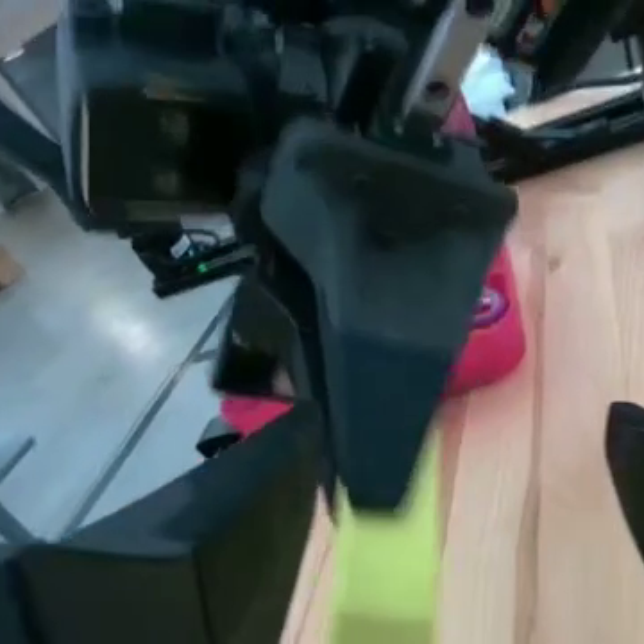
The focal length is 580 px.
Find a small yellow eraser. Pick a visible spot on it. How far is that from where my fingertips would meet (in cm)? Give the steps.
Where the fingertips would meet: pixel (462, 423), depth ≈ 10.9 cm
Small yellow eraser: pixel (387, 546), depth ≈ 13.8 cm
Forward = object depth − fingertip depth = 13.8 − 10.9 = 2.9 cm
Right of the fingertips ≈ -1.5 cm
Down from the fingertips ≈ 3.4 cm
Total distance = √(forward² + right² + down²) = √(2.9² + (-1.5)² + 3.4²) = 4.7 cm
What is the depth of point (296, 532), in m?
0.089
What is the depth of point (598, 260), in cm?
40.7
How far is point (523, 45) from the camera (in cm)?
13.8
